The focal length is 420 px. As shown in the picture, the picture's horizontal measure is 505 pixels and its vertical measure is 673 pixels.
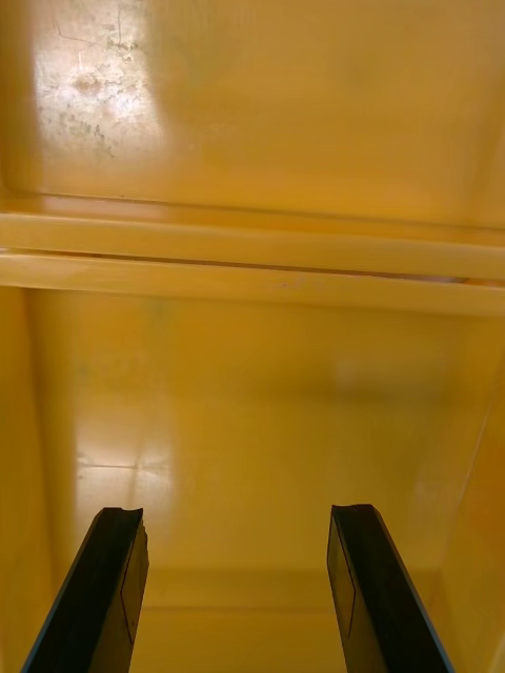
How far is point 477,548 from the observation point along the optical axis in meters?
0.287

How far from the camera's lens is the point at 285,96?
0.700 ft

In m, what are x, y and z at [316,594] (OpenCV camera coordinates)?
(0.059, 0.214, 0.327)

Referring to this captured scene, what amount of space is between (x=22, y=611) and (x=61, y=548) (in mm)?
42

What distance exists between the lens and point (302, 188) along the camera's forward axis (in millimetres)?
228

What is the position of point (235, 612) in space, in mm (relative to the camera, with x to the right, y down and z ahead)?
(-6, 230, 328)

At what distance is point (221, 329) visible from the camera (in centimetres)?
25.3

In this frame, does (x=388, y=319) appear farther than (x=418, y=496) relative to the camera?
No

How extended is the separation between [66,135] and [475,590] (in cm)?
39.0

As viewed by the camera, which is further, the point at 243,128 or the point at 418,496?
the point at 418,496

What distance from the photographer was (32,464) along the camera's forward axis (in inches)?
10.49

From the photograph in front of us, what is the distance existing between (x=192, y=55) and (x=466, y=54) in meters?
0.141

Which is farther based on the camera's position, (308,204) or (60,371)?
(60,371)

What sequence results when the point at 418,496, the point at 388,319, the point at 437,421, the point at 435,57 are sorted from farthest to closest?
the point at 418,496 > the point at 437,421 > the point at 388,319 > the point at 435,57

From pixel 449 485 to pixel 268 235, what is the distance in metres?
0.244

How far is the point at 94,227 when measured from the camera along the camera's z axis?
0.169 m

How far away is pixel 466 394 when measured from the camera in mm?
276

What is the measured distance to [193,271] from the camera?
177 millimetres

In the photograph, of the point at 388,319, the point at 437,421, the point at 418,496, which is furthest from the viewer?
the point at 418,496

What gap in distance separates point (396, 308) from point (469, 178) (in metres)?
0.105

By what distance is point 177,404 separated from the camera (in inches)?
10.55

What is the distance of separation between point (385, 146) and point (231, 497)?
0.808ft

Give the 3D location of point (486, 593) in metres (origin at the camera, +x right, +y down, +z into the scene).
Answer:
(0.165, 0.181, 0.276)
